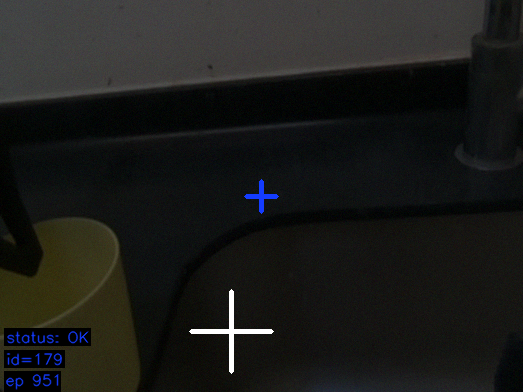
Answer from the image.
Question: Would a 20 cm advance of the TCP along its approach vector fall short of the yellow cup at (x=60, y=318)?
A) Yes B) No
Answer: B

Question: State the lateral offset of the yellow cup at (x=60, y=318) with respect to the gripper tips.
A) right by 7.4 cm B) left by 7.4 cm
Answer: B

